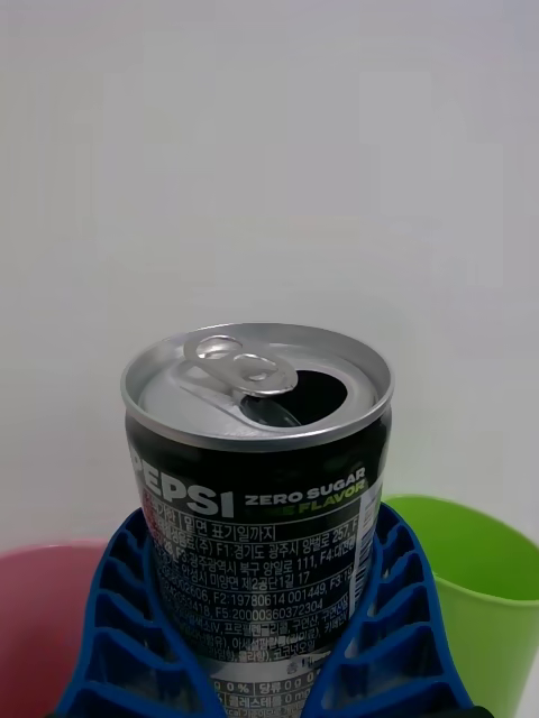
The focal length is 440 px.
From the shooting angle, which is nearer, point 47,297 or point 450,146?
point 47,297

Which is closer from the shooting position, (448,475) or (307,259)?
(307,259)

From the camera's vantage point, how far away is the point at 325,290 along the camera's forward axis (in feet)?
1.247

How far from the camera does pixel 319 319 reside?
38.1 centimetres

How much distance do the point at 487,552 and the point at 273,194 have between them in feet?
1.368

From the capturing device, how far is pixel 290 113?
350 mm

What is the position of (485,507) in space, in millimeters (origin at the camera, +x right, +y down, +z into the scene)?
(284, 191, 571)

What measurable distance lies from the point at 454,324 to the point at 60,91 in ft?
1.315

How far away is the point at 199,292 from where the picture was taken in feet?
1.073

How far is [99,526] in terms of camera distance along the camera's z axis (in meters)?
0.328

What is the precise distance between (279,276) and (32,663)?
32.6 centimetres

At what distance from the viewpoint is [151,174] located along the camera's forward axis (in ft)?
1.000

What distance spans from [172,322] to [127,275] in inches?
1.77

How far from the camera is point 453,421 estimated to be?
49.9 cm

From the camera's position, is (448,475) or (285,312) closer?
(285,312)

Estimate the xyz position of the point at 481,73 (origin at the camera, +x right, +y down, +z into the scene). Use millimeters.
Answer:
(214, -289, 438)

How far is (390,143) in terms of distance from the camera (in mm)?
399
